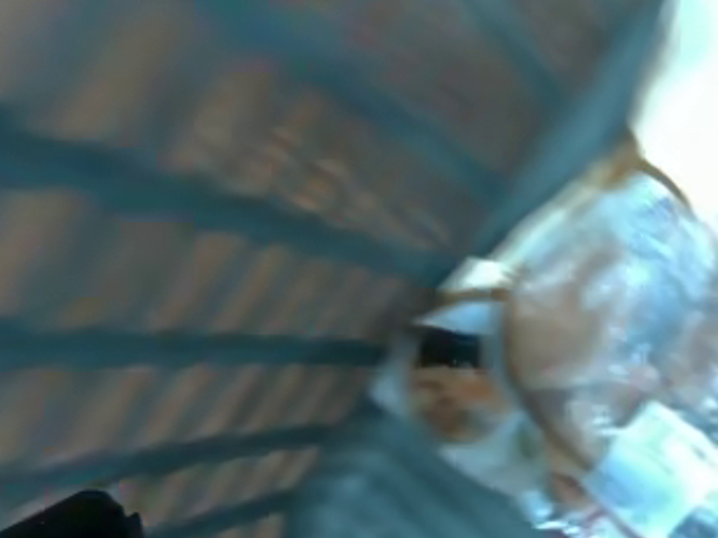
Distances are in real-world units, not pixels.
Euclidean the spot at pixel 536,445–the spot at pixel 452,221 ... 8.1 cm
camera range to the spot at pixel 639,440 ... 23.6 cm
the spot at pixel 281,127 or the spot at pixel 536,445 in front ... the spot at pixel 281,127
the spot at pixel 546,253 to the spot at pixel 50,384 dist ... 16.0 cm
the spot at pixel 50,384 observed depth ... 16.3 cm
the spot at pixel 473,272 depth from viewpoint ... 27.1 cm
the spot at pixel 452,221 depth (from camera) ... 25.3 cm
